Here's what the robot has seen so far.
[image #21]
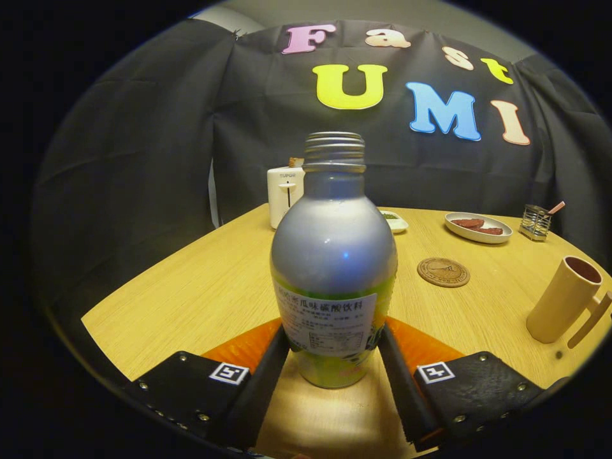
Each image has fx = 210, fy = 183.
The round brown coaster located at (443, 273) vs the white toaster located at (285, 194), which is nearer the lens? the round brown coaster
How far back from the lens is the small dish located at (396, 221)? about 47.4 centimetres
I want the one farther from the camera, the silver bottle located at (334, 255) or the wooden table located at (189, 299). the wooden table
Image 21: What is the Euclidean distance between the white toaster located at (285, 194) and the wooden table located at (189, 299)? about 29.0 centimetres
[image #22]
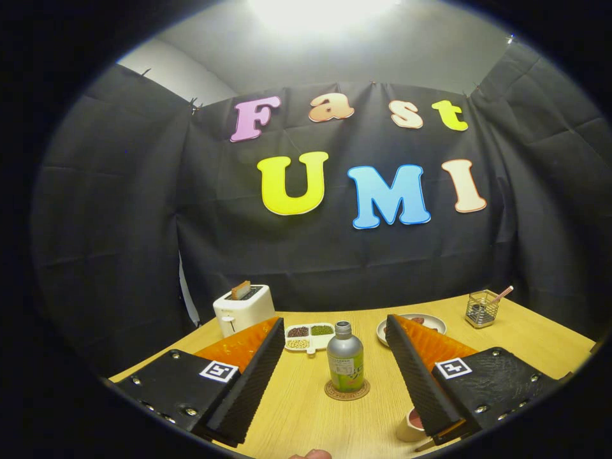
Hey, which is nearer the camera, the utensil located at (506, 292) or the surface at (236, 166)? the utensil located at (506, 292)
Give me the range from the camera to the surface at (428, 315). about 49.2 centimetres
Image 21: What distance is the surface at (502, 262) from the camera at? about 26.2 centimetres
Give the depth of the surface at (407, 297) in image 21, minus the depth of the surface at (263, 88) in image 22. -72.0 centimetres
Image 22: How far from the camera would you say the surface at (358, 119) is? about 85.6 centimetres
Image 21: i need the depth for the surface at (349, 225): about 8.2 centimetres
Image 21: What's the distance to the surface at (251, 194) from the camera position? about 84.3 centimetres
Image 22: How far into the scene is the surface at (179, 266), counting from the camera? about 85.8 centimetres
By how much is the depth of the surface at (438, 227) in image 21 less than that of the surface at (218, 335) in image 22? 10.4 centimetres
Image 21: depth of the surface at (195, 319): about 20.3 centimetres
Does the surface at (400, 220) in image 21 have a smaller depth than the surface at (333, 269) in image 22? yes
